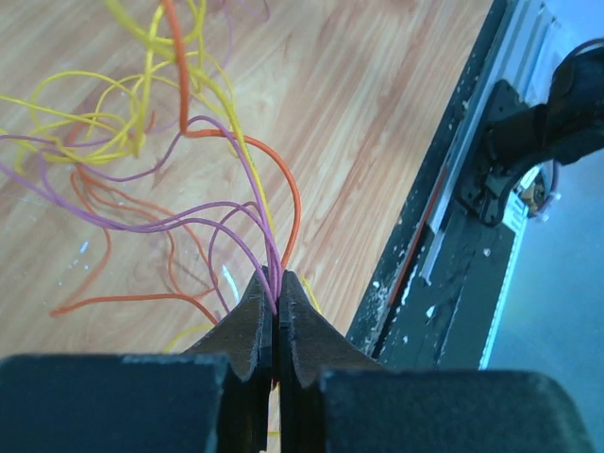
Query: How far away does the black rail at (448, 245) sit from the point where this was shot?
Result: approximately 17.1 inches
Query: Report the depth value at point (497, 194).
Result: approximately 18.7 inches
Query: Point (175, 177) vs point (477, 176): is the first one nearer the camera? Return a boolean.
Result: true
